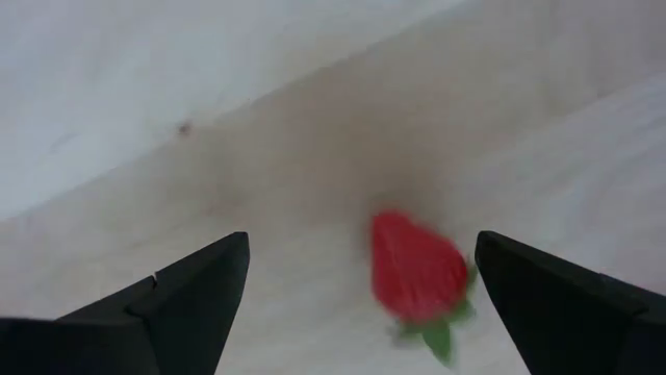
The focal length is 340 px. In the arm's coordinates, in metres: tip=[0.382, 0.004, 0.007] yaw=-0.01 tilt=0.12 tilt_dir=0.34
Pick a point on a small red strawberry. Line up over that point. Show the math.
Small red strawberry: at (417, 275)
Spot straight below the gripper: (358, 230)
Error right in the image ≈ 0.014 m
Error up in the image ≈ -0.006 m
Image right, in the arm's axes = (cos(yaw), sin(yaw)) = (cos(-0.01), sin(-0.01)) = (1.000, -0.010)
Image up, in the arm's axes = (-sin(yaw), cos(yaw)) = (0.010, 1.000)
Move = error right × image right + error up × image up = 0.014 × (1.000, -0.010) + (-0.006) × (0.010, 1.000) = (0.014, -0.006) m
Target = tip + move = (0.382, 0.004) + (0.014, -0.006) = (0.396, -0.002) m
Length of the move = √(0.014² + (-0.006)²) = 0.015 m
Lined up already (within 0.02 m)? 0.015 < 0.02, so yes
